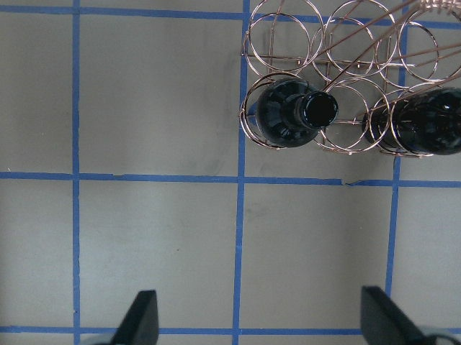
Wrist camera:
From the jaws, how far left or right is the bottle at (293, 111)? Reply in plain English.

The left/right gap between the gripper fingers and the bottle at (293, 111) measures 3.8 cm right.

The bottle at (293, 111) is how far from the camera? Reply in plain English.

Along the camera's viewing axis, the bottle at (293, 111) is 27.4 cm out.

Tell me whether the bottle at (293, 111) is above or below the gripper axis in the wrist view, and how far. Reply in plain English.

In the end effector frame, the vertical misalignment between the approach axis and the bottle at (293, 111) is 9.8 cm up.

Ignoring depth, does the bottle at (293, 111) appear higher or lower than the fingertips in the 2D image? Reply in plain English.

In the 2D image, the bottle at (293, 111) appears higher than the fingertips.

